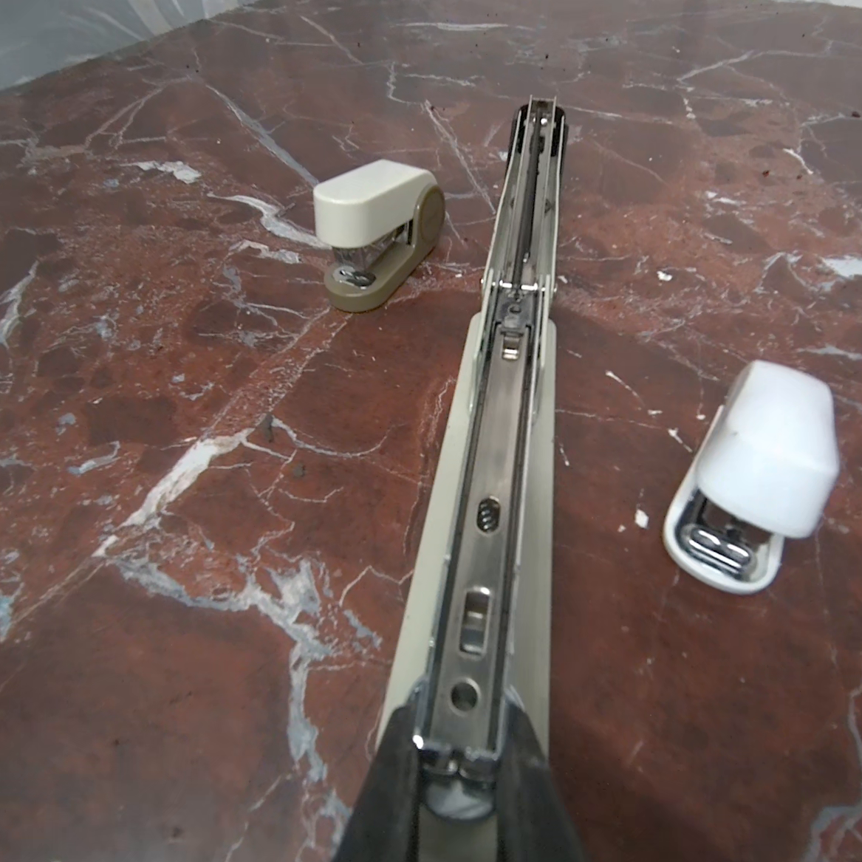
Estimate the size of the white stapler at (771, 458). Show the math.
Physical size ≈ 5.8 cm
Opposite edges: (709, 584), (812, 377)
Apparent size = √((812 - 709)² + (584 - 377)²) = 231 px
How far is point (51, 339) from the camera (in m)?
0.201
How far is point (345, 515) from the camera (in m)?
0.149
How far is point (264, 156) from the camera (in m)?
0.289
